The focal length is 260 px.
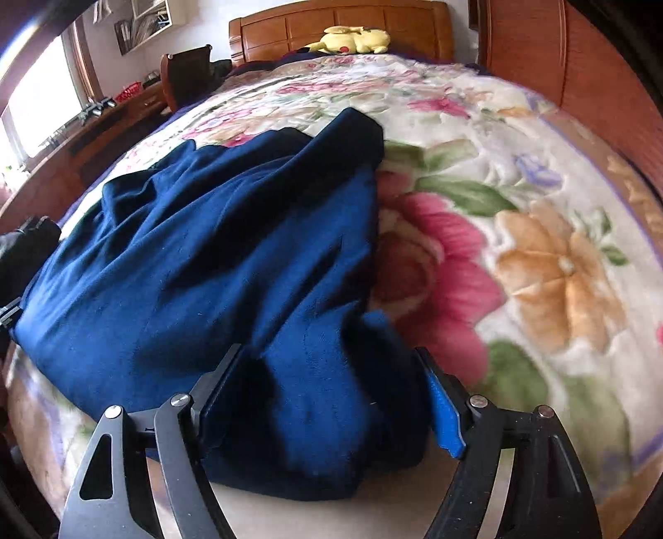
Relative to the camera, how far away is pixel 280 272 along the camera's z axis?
0.433 feet

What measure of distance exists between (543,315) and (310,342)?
143mm

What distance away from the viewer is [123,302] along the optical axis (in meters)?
0.120

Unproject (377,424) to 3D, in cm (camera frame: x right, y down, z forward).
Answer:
(1.7, 5.0, 8.0)

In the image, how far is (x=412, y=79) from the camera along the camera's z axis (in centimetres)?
59.2

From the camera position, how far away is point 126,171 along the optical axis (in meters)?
0.437

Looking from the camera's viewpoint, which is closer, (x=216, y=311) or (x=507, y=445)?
(x=507, y=445)

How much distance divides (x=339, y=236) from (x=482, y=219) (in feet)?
0.397

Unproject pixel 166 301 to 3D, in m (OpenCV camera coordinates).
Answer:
(-0.092, 0.010, 0.121)

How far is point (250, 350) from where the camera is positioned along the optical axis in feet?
0.365

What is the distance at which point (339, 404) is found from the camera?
84mm

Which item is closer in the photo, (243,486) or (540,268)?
(243,486)

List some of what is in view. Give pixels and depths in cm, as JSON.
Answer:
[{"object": "blue garment", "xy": [232, 257], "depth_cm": 14.1}]

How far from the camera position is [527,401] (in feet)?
0.300

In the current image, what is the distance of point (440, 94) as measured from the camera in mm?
434

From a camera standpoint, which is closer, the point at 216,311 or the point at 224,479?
the point at 224,479

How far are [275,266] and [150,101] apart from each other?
6.003 feet
